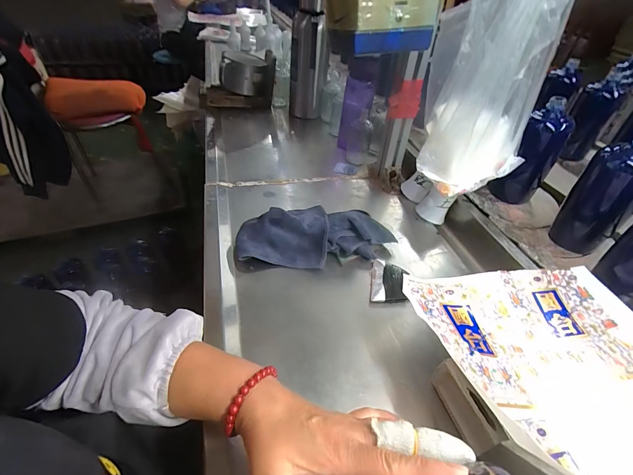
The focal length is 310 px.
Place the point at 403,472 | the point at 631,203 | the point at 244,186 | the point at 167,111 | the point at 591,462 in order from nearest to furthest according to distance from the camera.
1. the point at 403,472
2. the point at 591,462
3. the point at 631,203
4. the point at 244,186
5. the point at 167,111

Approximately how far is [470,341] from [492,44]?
30.7 centimetres

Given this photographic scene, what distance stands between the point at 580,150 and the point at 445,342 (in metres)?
0.779

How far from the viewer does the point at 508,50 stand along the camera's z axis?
0.317 meters

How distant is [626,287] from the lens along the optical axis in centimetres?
43.2

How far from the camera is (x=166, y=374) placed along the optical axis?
0.271 metres

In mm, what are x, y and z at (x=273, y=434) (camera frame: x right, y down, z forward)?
(-31, 139, 218)

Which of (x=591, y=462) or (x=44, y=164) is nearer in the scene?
(x=591, y=462)

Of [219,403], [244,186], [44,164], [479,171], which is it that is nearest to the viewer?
[219,403]

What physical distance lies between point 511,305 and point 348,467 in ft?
0.956

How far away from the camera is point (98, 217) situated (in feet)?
5.249

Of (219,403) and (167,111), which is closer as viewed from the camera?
(219,403)

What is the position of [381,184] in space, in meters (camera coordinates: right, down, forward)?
(0.147, -0.120, 0.694)

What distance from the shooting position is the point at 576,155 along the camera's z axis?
784 millimetres

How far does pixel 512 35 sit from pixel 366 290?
343mm

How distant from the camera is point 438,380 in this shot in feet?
1.171

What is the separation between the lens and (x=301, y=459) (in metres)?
0.209

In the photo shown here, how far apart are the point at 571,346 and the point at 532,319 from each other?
48 mm

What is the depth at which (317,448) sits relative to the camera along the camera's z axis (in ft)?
0.696

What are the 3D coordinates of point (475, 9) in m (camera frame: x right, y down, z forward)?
(0.165, -0.237, 0.322)

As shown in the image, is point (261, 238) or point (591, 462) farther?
point (261, 238)

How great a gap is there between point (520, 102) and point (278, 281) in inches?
15.80

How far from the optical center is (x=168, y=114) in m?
1.998
